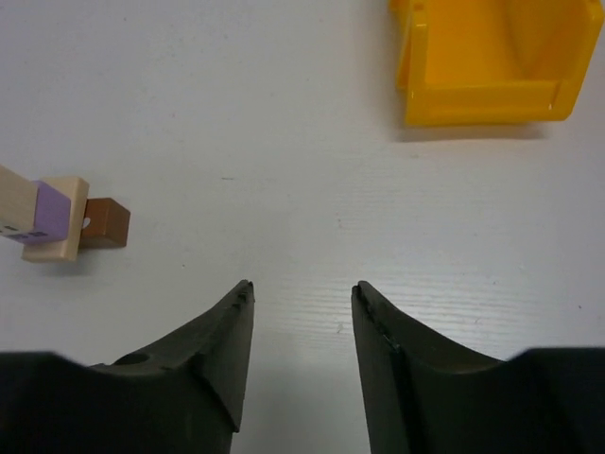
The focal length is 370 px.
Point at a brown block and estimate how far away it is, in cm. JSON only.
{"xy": [106, 217], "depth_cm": 25.8}
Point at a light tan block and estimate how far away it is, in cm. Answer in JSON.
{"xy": [17, 191], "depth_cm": 20.0}
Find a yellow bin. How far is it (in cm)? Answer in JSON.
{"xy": [482, 61], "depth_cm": 31.9}
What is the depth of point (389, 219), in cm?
27.6
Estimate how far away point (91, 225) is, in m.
0.255
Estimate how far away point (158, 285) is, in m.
0.269
